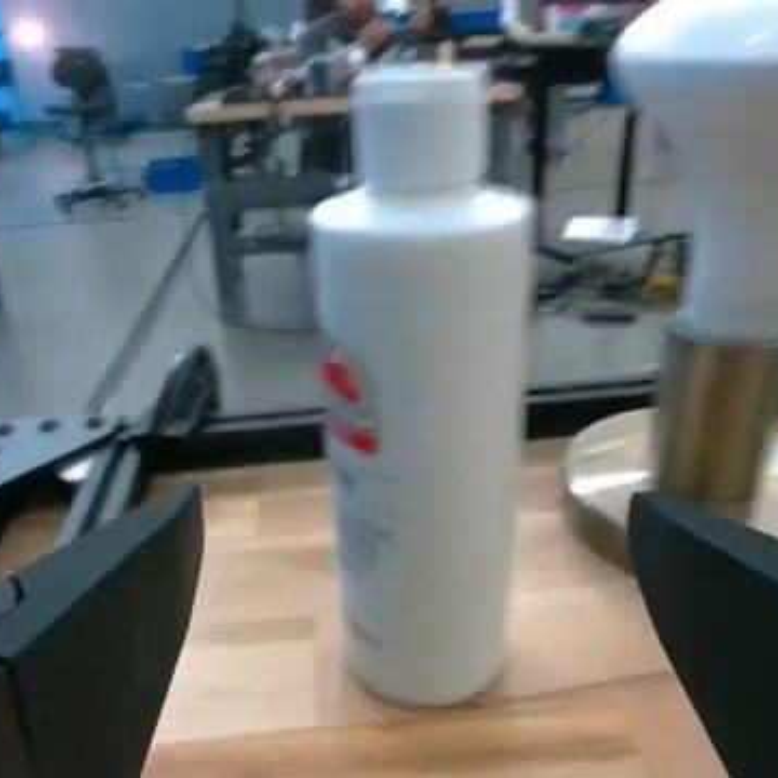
The white bottle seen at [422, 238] relative to the end effector axis, up/down, as seen from the wrist camera in inches?
Up by 1.5 inches.

Tell me the distance from the camera to the white bottle. (in inches)
5.4 inches.

